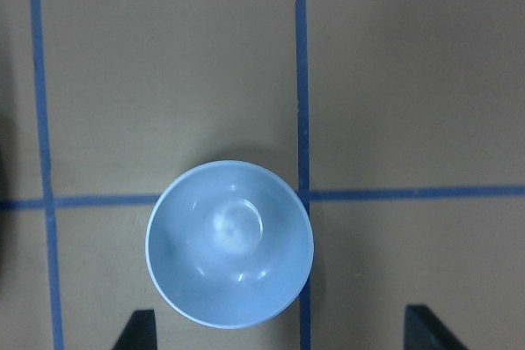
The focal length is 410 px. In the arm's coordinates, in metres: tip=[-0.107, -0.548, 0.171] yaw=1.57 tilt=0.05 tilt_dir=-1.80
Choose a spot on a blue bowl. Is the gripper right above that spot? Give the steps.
Blue bowl: pixel (230, 242)
Where the gripper would land: (271, 221)
Error right in the image ≈ -0.033 m
Error up in the image ≈ -0.019 m
Image right, in the arm's axes = (cos(yaw), sin(yaw)) = (cos(1.57), sin(1.57)) = (0.001, 1.000)
Image up, in the arm's axes = (-sin(yaw), cos(yaw)) = (-1.000, 0.001)
Move = error right × image right + error up × image up = -0.033 × (0.001, 1.000) + (-0.019) × (-1.000, 0.001) = (0.019, -0.033) m
New position = tip + move = (-0.107, -0.548) + (0.019, -0.033) = (-0.088, -0.581) m
Length of the move = √(0.019² + (-0.033)²) = 0.038 m
Lined up (within 0.02 m)? 0.038 ≥ 0.02, so no
